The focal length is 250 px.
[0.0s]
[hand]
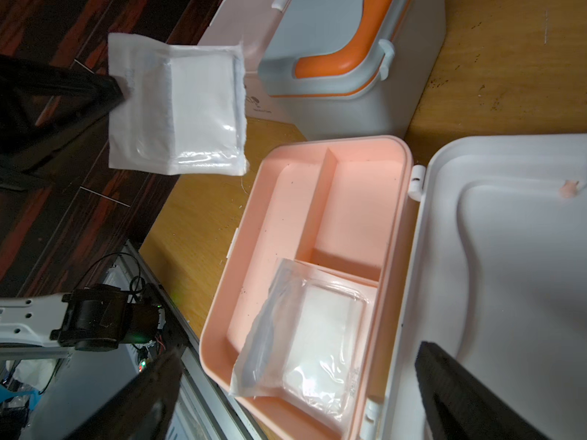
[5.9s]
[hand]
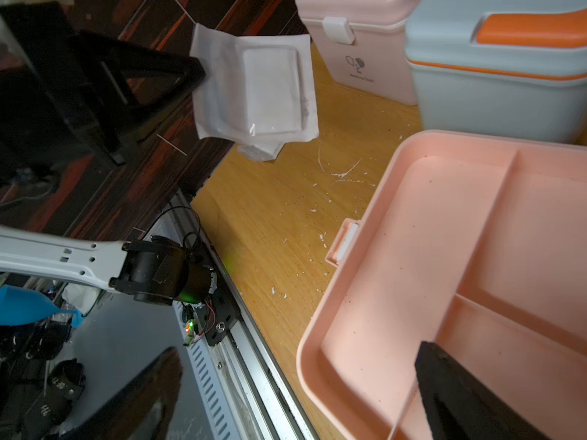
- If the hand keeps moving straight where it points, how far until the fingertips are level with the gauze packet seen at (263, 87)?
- I'd say 0.18 meters.
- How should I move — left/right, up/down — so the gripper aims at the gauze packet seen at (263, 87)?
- Move 0.03 meters left and 0.09 meters up.
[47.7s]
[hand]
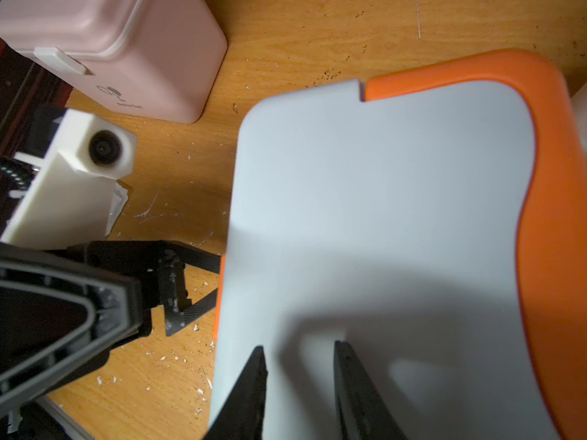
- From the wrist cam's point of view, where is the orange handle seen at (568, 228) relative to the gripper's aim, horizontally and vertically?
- That's 0.09 meters right and 0.05 meters up.
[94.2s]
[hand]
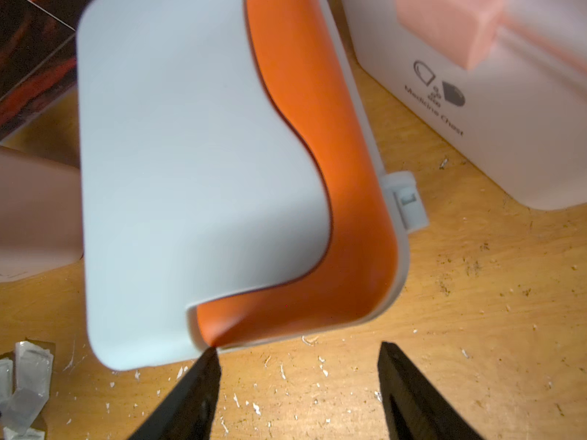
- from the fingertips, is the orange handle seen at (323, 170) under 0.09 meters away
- Yes
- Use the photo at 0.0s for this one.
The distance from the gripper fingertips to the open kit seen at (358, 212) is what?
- 0.15 meters.
